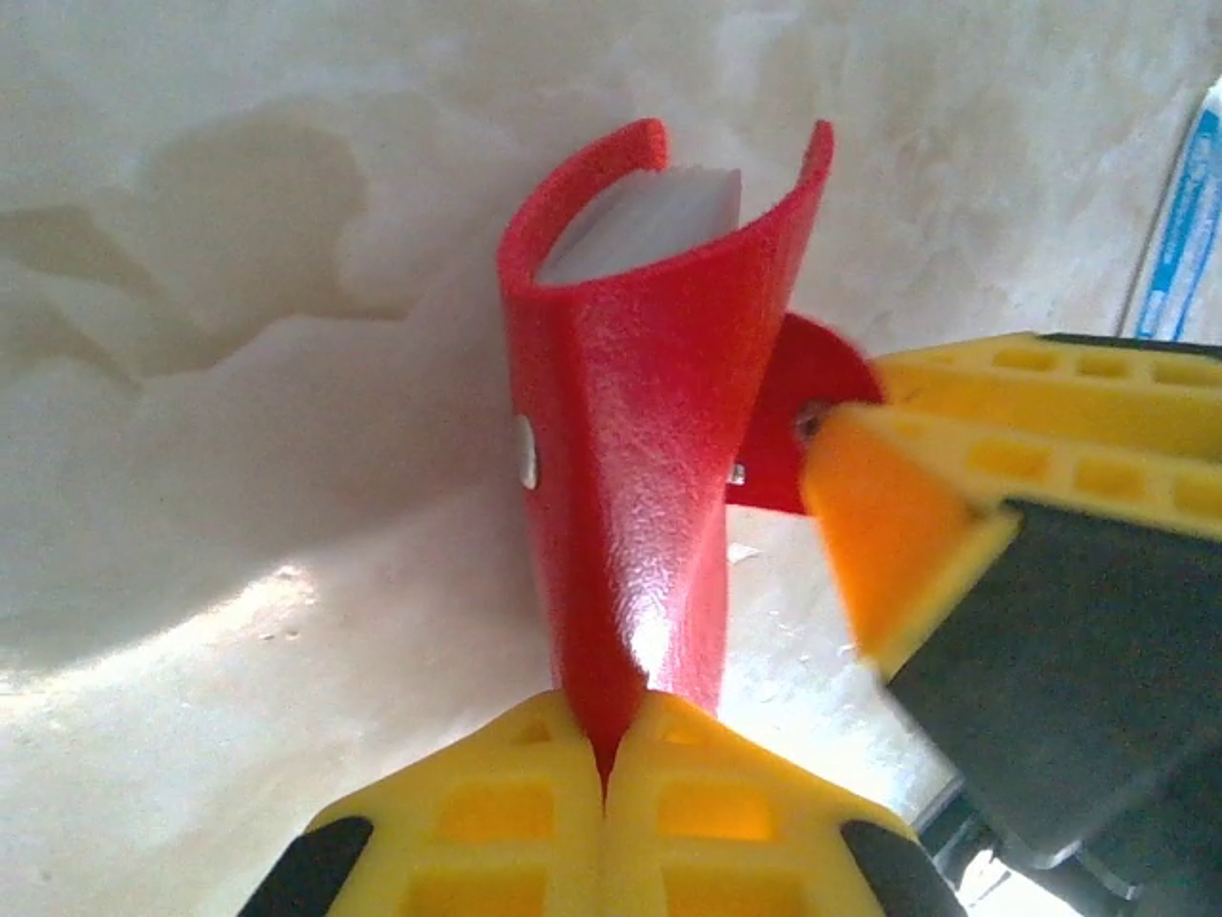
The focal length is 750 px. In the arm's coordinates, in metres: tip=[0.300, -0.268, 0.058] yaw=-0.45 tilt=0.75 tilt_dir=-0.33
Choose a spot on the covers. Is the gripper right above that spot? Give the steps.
Covers: pixel (650, 423)
Where the gripper would land: (427, 602)
Offset right in the image ≈ -0.001 m
Offset up in the image ≈ 0.043 m
Image right, in the arm's axes = (cos(yaw), sin(yaw)) = (cos(-0.45), sin(-0.45)) = (0.900, -0.435)
Image up, in the arm's axes = (-sin(yaw), cos(yaw)) = (0.435, 0.900)
Move = offset right · image right + offset up · image up = -0.001 · (0.900, -0.435) + 0.043 · (0.435, 0.900) = (0.018, 0.039) m
Goal = tip + move = (0.300, -0.268) + (0.018, 0.039) = (0.318, -0.229) m
Length of the move = √(0.018² + 0.039²) = 0.043 m
Lined up (within 0.02 m)? 0.043 ≥ 0.02, so no
